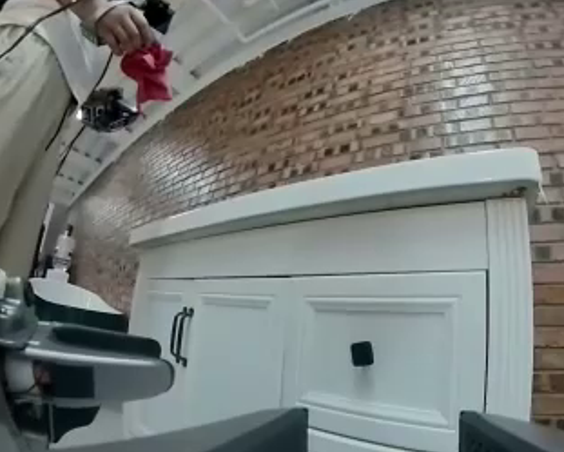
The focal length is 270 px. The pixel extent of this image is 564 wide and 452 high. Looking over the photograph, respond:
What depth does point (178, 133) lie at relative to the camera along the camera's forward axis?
264.3 centimetres

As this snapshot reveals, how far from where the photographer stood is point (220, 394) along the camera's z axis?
18.42 inches

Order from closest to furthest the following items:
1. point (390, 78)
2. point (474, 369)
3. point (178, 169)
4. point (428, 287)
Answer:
point (474, 369)
point (428, 287)
point (390, 78)
point (178, 169)

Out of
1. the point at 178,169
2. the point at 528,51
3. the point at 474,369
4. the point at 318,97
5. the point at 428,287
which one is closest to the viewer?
the point at 474,369

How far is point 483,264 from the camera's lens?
0.250 meters

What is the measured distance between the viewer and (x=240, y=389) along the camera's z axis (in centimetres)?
43.7

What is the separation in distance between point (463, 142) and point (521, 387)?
0.837 meters

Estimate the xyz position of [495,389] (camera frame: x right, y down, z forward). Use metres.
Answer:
(0.214, 0.169, 0.192)

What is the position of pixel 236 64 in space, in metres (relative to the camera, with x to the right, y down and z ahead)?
(-0.449, -1.388, 2.380)

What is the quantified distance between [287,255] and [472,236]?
11.32 inches

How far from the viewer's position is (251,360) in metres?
0.440

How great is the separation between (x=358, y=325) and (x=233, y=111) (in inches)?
76.33

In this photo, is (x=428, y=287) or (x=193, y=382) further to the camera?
(x=193, y=382)

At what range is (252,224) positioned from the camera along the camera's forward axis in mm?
526

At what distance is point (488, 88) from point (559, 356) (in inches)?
36.94

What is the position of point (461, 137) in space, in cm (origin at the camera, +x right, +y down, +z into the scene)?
(57.5, -32.9, 78.8)

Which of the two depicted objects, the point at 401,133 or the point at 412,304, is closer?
the point at 412,304

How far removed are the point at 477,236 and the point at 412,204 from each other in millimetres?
96

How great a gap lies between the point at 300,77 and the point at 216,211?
1321 millimetres

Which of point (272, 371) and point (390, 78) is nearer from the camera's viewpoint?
point (272, 371)

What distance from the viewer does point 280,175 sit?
1.345 metres

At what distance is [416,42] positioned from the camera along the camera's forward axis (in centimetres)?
109.8

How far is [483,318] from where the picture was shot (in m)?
0.229
